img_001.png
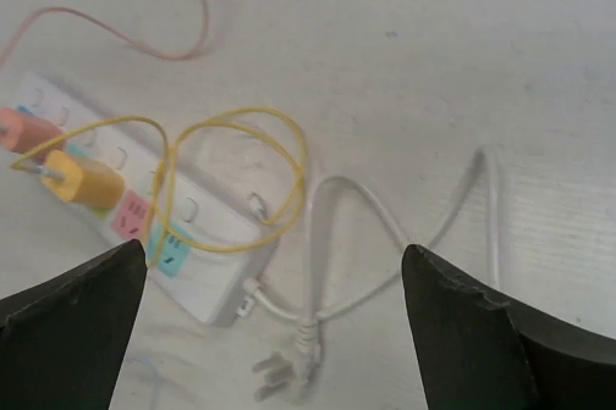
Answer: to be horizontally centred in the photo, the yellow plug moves right.
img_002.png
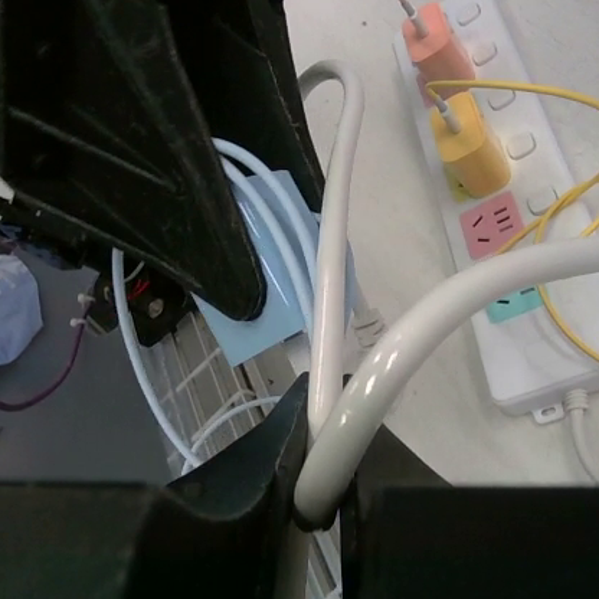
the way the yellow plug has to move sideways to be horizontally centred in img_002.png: left.
